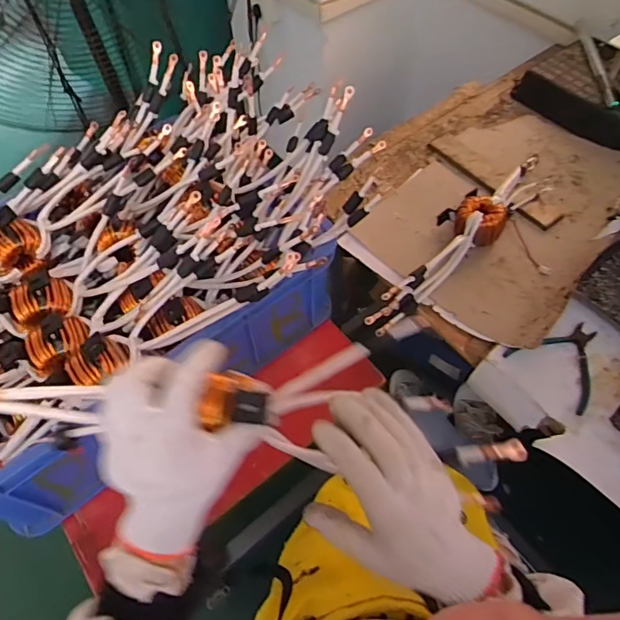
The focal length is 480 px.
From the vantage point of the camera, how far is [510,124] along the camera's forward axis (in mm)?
1051

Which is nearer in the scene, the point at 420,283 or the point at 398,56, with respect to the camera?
the point at 420,283

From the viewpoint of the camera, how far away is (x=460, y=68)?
62.62 inches

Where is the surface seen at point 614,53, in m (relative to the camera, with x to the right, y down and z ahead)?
(0.673, -0.568, 1.056)

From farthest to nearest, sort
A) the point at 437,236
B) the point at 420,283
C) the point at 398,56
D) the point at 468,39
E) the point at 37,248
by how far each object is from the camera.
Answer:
the point at 398,56, the point at 468,39, the point at 437,236, the point at 420,283, the point at 37,248

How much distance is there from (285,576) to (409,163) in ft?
2.673

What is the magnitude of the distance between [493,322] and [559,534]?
0.317 metres

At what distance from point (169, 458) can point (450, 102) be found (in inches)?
42.35

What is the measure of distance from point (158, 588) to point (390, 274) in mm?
630

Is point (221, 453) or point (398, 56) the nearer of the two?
point (221, 453)

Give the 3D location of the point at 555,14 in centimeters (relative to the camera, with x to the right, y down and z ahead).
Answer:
(63.0, -76.0, 122.5)

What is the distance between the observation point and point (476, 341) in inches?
30.09

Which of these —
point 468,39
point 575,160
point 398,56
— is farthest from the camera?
point 398,56

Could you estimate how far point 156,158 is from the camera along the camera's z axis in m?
0.807

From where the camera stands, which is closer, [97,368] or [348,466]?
[348,466]

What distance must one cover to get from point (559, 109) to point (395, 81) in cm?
85.0

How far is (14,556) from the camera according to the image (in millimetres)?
1376

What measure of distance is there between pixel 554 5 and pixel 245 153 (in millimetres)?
1010

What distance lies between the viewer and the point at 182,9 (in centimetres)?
175.8

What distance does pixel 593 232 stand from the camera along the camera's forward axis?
0.906 m

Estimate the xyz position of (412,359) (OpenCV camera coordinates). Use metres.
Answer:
(0.301, 0.145, 1.406)

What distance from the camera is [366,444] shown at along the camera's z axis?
14.09 inches

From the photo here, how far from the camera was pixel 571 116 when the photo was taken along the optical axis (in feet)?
3.619
